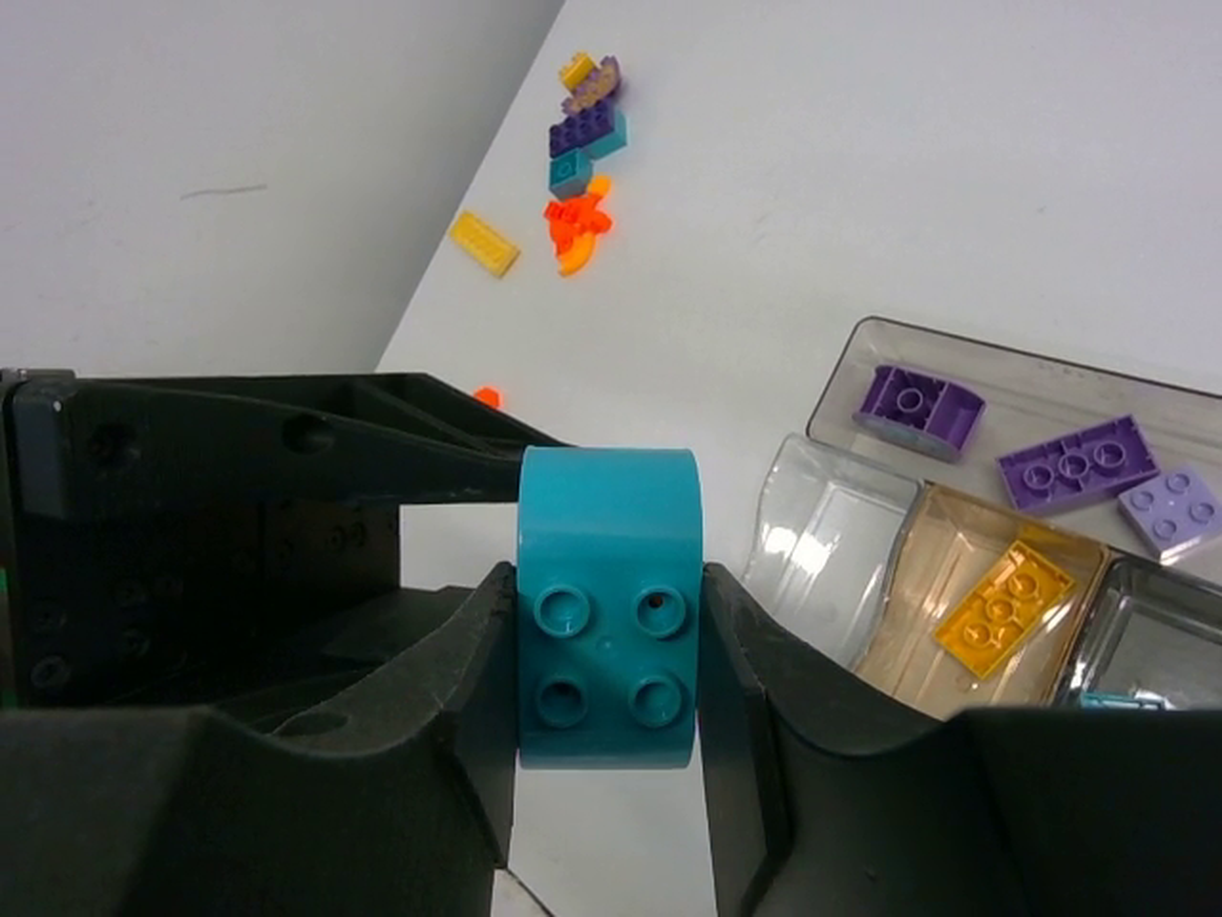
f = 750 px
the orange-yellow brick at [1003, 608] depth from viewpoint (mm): 366
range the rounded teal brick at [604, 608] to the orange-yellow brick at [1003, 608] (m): 0.31
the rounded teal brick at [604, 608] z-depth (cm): 13
